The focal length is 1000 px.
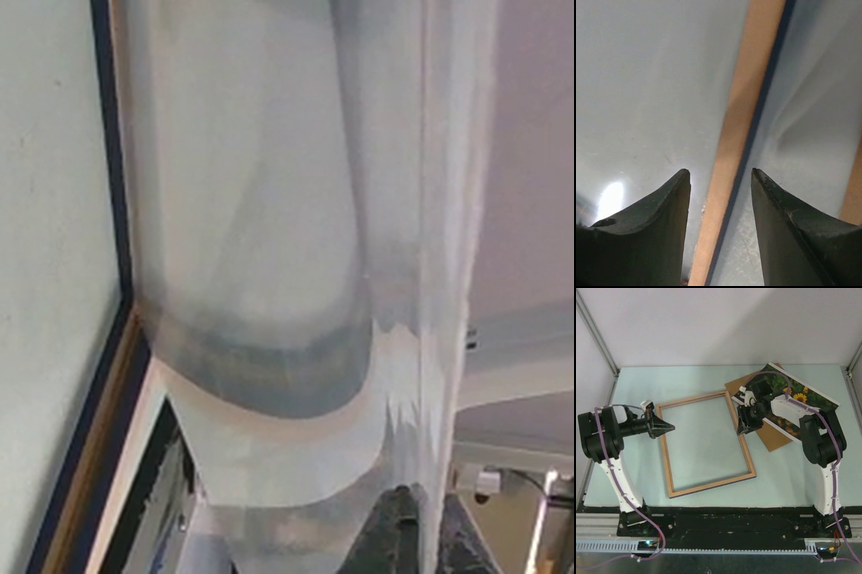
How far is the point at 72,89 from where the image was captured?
1.188ft

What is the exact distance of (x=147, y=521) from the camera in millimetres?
570

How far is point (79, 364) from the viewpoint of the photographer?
1.336ft

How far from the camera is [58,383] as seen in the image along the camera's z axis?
1.249 ft

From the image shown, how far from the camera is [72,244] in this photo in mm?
381

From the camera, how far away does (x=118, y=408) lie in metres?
0.433

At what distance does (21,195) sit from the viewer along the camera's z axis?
32.0 cm

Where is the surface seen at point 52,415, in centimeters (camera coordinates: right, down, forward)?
(-8.4, 4.8, 37.6)

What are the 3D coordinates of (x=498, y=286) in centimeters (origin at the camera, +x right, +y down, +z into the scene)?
(22.6, -0.1, 104.3)

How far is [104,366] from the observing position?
437 millimetres

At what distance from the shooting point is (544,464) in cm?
113.7

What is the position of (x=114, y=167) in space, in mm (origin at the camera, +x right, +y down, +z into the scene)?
(-68, -48, 430)
